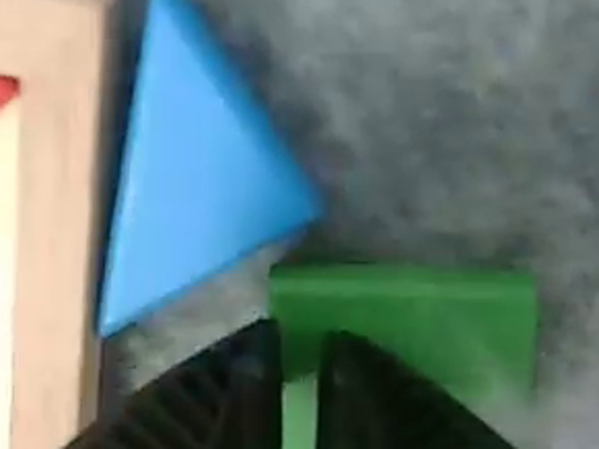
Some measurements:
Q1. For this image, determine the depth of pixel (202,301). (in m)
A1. Looks like 0.130 m.

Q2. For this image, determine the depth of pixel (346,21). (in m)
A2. Looks like 0.116 m.

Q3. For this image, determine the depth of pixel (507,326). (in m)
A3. Looks like 0.120 m.

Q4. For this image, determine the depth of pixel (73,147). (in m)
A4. Looks like 0.113 m.

